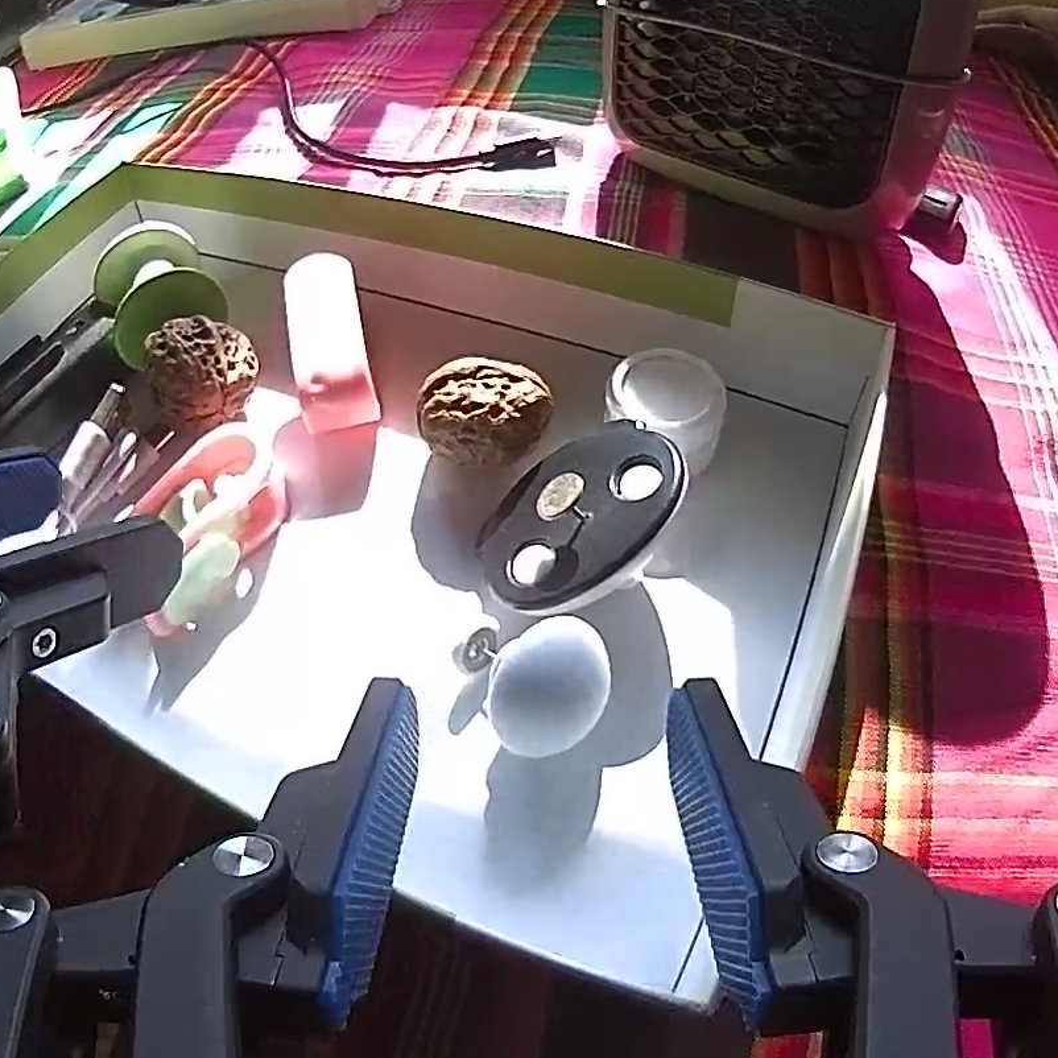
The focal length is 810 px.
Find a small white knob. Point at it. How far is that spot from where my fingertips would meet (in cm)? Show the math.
Where the fingertips would meet: at (540, 720), depth ≈ 12.9 cm
Small white knob: at (549, 687), depth ≈ 13.6 cm
Ahead = object depth − fingertip depth = 13.6 − 12.9 = 0.7 cm
Right of the fingertips ≈ 0.2 cm
Down from the fingertips ≈ -0.4 cm
Distance = √(ahead² + right² + down²) = √(0.7² + 0.2² + (-0.4)²) = 0.8 cm
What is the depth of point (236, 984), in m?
0.061
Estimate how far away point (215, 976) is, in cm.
5.9
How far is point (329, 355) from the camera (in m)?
0.184
